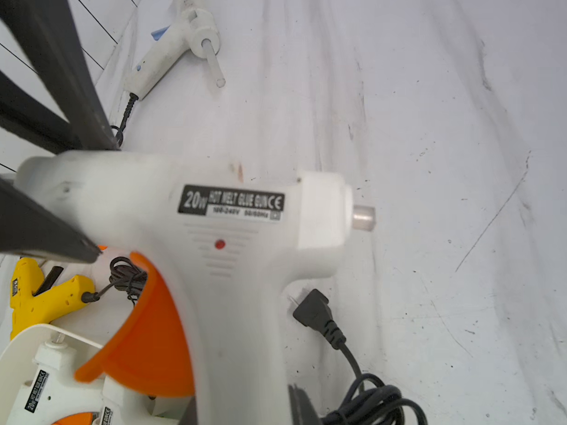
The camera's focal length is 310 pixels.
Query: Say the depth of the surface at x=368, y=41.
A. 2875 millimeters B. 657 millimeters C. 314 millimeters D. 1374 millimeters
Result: C
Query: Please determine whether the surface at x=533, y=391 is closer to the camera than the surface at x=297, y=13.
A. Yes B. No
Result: A
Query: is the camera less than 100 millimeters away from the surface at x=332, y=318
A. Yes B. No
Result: B
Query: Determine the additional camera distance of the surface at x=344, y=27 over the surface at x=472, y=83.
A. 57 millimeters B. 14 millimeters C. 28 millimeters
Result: A
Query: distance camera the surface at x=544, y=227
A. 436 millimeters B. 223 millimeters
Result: B
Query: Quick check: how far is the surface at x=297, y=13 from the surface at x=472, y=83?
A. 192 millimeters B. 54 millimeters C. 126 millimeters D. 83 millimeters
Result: A
